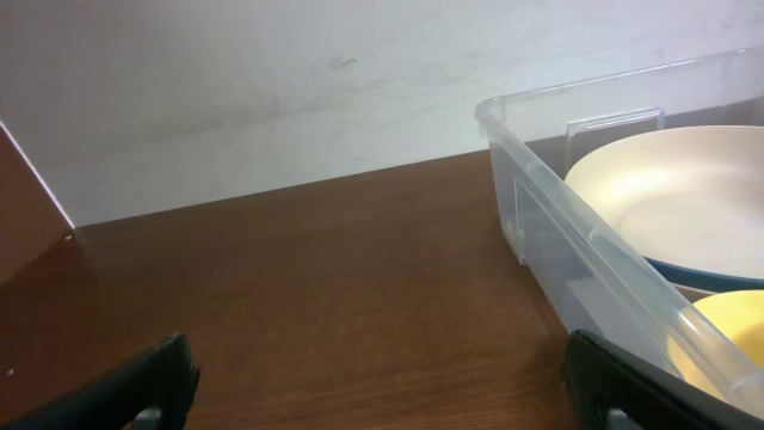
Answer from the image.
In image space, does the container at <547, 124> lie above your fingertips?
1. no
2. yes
2

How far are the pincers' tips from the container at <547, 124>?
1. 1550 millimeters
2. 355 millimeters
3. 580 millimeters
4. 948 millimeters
2

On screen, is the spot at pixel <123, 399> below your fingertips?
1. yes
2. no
1

